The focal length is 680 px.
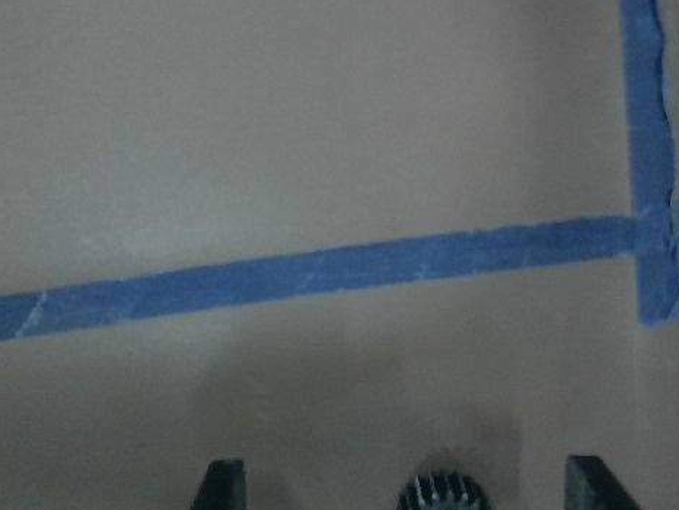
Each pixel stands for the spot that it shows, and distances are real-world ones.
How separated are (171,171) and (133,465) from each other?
70 mm

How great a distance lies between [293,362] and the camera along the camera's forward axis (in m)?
0.156

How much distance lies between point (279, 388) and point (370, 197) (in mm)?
49

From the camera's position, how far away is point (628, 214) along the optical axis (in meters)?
0.149

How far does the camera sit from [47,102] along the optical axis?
146 mm

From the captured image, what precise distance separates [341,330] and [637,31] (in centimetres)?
9.1

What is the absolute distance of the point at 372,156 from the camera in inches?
5.80

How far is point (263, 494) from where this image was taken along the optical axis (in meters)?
0.161

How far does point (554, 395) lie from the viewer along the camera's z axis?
157mm

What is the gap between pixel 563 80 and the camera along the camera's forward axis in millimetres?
145

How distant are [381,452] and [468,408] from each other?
2.3cm

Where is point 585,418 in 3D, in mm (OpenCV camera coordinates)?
(57, 38, 158)

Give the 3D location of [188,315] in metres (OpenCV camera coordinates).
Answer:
(-0.034, 0.014, 0.154)

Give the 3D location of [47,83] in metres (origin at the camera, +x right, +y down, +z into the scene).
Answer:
(-0.063, -0.037, 0.145)

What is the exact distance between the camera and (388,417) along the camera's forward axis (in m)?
0.158

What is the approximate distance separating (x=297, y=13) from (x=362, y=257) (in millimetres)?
54

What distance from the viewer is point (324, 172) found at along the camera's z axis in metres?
0.148

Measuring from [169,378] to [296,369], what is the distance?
0.096 feet
